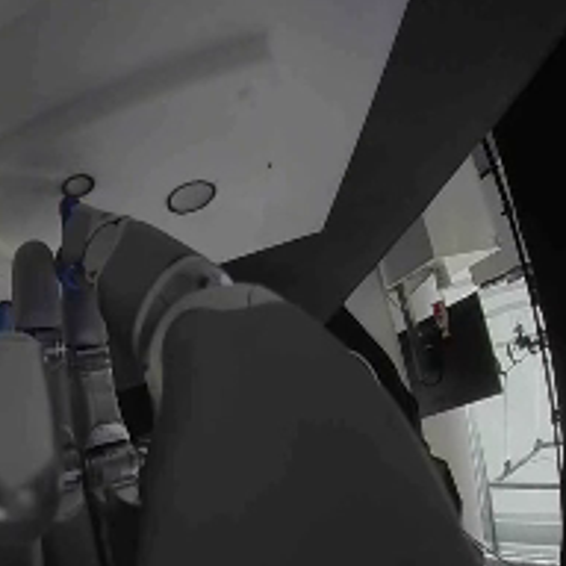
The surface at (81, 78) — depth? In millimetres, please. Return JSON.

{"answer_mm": 97}

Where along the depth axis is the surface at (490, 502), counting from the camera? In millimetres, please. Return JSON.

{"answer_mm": 3623}

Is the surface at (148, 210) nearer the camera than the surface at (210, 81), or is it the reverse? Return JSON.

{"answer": "surface at (210, 81)"}

